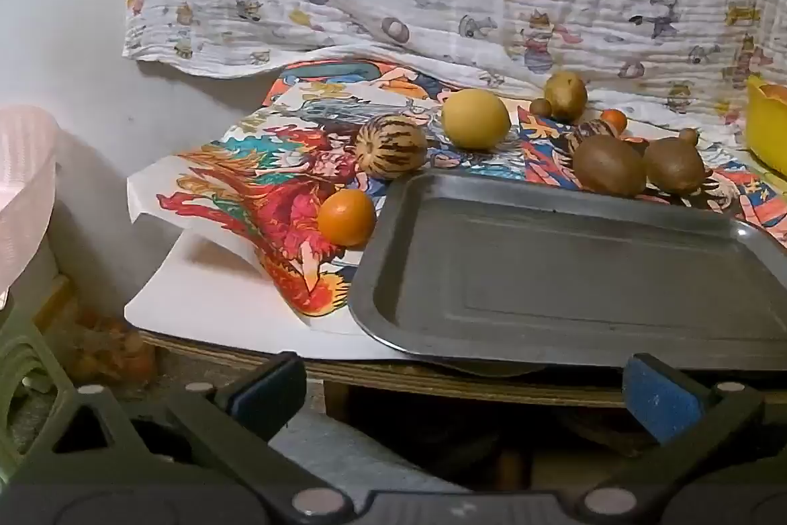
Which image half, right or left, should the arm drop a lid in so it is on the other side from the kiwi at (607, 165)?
Left
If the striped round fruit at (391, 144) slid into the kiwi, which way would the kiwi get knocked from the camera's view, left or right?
Right
